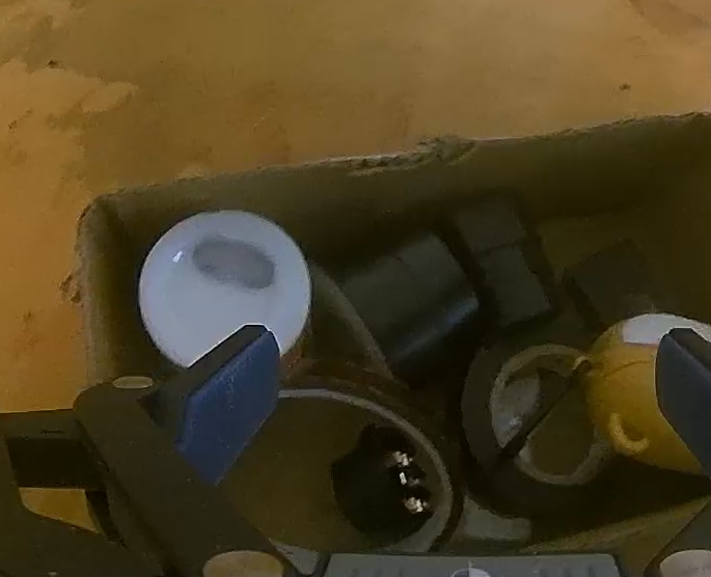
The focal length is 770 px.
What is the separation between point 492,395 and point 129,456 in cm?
18.7

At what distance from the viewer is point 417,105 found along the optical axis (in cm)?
34.1

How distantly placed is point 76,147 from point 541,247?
0.20 m

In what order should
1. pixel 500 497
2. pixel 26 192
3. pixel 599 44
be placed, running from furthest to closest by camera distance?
pixel 599 44
pixel 26 192
pixel 500 497

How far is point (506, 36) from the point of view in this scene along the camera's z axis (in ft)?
1.17

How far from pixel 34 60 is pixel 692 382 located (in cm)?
33.1

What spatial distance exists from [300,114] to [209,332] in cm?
13.9

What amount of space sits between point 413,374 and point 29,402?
0.15 meters

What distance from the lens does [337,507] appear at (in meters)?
0.27

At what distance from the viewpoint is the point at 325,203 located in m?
0.26

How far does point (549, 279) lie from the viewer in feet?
0.92

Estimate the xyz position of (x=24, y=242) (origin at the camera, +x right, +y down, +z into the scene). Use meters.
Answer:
(-0.142, -0.015, 0.308)

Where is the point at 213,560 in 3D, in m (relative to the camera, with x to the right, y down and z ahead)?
(-0.014, 0.026, 0.069)

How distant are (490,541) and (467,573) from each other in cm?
21.2

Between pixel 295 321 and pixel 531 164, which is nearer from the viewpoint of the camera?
pixel 295 321

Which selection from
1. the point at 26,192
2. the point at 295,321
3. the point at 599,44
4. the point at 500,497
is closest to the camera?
the point at 295,321

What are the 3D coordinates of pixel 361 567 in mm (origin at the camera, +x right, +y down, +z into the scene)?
(0, 25, 67)

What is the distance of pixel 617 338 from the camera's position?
0.789ft

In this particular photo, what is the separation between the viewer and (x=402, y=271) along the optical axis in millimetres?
248

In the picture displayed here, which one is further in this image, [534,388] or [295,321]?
[534,388]

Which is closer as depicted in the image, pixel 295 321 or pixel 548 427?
pixel 295 321

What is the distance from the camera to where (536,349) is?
10.59 inches

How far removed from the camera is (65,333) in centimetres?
29.6
